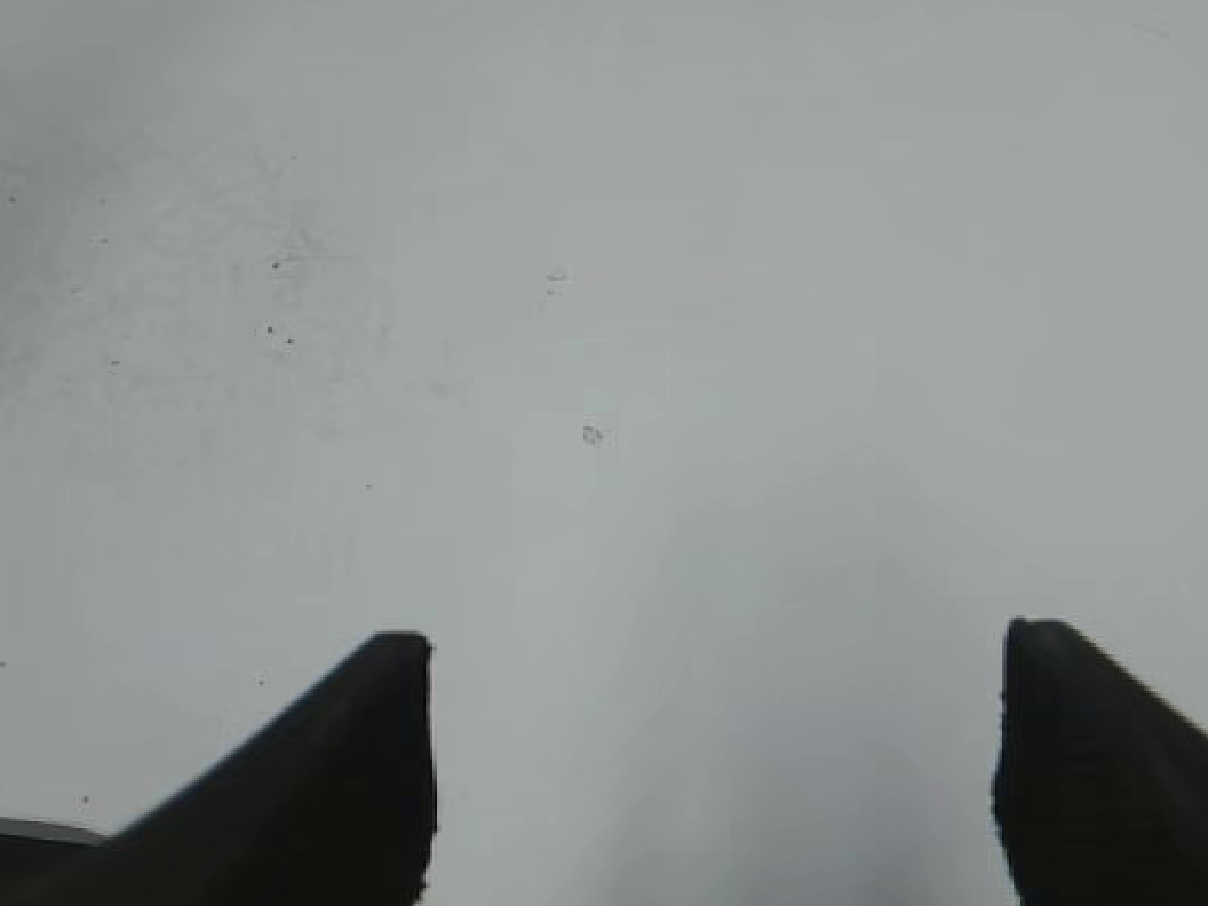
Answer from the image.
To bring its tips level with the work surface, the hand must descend 21.2 centimeters.
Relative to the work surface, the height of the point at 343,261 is 0.0 centimeters.
